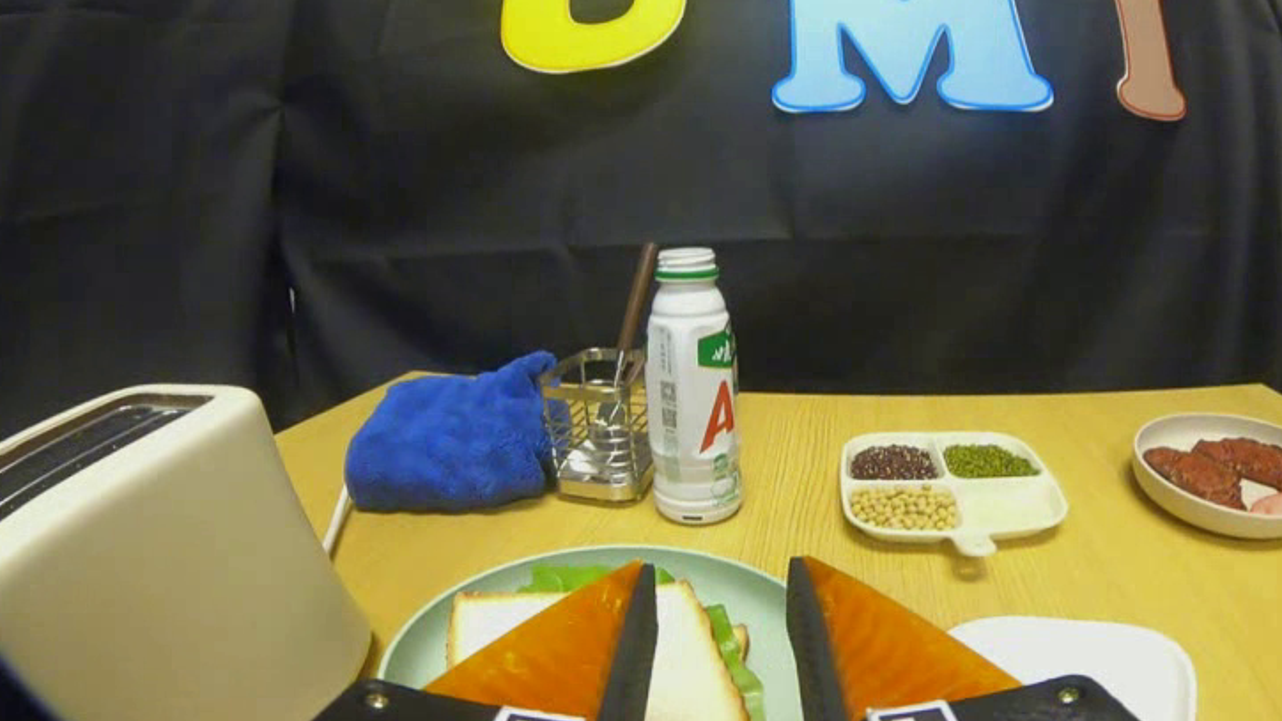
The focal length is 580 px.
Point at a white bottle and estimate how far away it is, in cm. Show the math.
Pixel: (695, 387)
Endpoints: (647, 386), (736, 383)
Apparent size = √((736 − 647)² + (386 − 383)²) = 89 px
Actual size ≈ 5.6 cm
Depth = focal length × actual size ÷ apparent size = 580 × 5.6 ÷ 89 = 36.5 cm
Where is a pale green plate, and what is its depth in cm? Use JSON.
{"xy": [422, 647], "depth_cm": 20.6}
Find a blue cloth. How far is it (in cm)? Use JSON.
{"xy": [459, 434], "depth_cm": 39.8}
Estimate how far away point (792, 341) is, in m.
0.725
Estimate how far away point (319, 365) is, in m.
0.839
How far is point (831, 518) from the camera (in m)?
0.383
